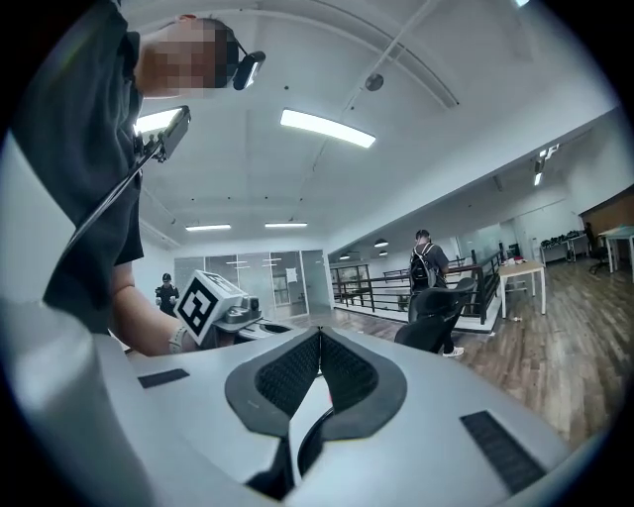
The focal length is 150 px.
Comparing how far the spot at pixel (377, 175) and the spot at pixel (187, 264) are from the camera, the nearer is the spot at pixel (377, 175).
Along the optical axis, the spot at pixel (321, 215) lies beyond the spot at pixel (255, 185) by 2.14 m.
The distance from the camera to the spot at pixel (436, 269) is 1.42 m.
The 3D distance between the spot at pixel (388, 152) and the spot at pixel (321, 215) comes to 3.28 m.
